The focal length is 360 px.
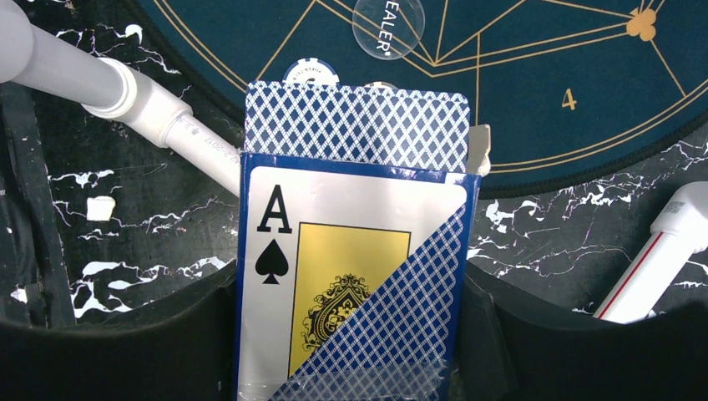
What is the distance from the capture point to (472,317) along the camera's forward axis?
94 mm

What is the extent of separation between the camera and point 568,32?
0.261 metres

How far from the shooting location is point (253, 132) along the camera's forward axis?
0.325 ft

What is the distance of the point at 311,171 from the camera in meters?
0.099

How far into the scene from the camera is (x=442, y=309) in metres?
0.102

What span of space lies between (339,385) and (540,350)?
0.061 m

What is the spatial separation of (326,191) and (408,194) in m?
0.023

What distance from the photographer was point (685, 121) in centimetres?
27.2

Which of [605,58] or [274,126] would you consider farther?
[605,58]

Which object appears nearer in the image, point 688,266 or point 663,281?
point 663,281

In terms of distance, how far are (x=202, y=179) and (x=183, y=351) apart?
8.17 inches

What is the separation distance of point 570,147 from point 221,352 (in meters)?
0.276

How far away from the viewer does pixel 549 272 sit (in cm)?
27.9

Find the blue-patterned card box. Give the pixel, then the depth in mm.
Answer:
(355,251), 101 mm

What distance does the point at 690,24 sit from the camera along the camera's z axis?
266mm

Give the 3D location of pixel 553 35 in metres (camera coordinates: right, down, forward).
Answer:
(0.145, -0.122, 0.260)

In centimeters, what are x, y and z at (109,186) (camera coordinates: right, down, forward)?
(-17.3, -1.2, 25.3)

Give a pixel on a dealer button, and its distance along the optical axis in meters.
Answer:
[388, 25], 0.250 meters

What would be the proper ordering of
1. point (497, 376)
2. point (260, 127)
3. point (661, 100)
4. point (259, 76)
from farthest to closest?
point (661, 100) → point (259, 76) → point (260, 127) → point (497, 376)
